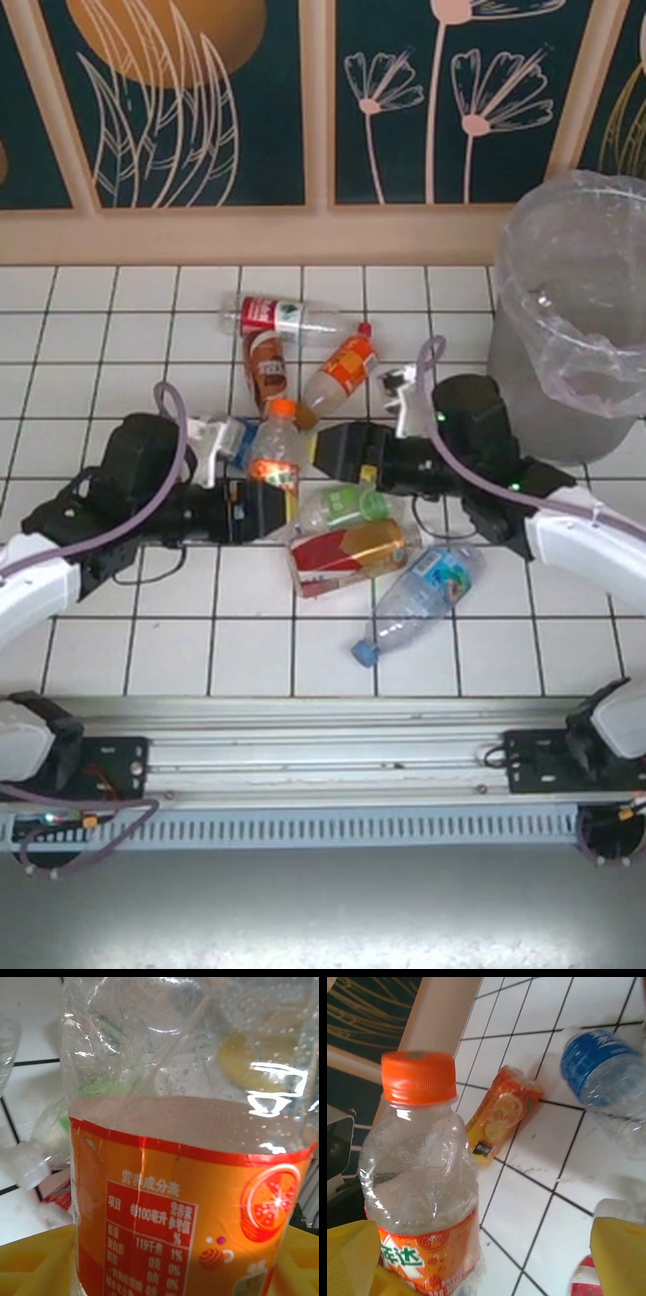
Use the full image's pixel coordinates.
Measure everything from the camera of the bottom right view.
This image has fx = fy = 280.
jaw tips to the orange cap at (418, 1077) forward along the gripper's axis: 4 cm
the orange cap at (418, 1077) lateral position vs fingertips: 3 cm left
